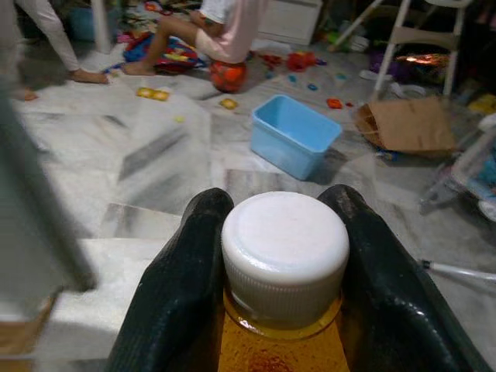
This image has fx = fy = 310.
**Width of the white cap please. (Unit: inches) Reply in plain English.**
Probably around 1.0 in.

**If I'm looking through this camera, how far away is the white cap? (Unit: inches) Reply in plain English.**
Close to 2.5 in.

